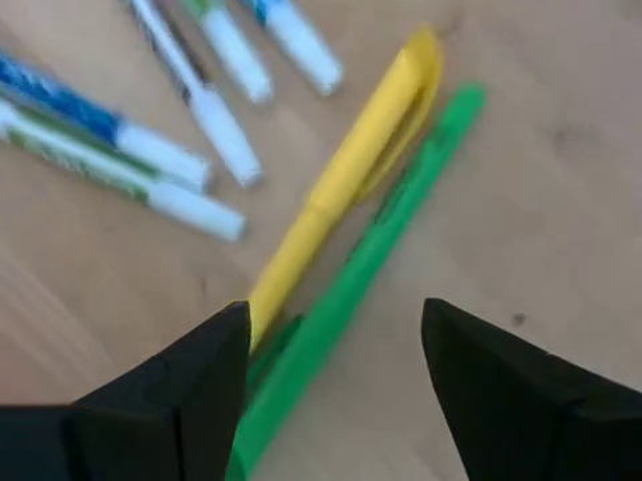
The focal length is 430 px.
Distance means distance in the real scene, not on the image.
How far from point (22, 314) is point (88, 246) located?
0.030m

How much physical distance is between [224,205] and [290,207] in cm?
2.1

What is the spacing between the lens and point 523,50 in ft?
0.447

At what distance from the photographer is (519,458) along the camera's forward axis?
0.230 feet

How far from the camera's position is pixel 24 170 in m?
0.132

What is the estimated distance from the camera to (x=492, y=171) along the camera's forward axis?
13.3 cm

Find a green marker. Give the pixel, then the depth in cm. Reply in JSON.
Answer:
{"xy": [376, 254], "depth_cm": 12.3}

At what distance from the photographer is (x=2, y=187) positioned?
0.431ft

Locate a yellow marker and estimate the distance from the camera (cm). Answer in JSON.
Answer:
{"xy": [349, 174], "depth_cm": 12.6}

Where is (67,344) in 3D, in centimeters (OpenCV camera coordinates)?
(-7.8, 3.2, 12.8)

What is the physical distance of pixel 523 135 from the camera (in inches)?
5.27

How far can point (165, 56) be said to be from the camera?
5.08 inches

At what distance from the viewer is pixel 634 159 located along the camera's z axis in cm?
13.4

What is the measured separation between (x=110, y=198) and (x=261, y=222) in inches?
1.90

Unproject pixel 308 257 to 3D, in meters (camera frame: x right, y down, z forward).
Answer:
(-0.004, 0.005, 0.125)

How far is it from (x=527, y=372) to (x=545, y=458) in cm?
1.2
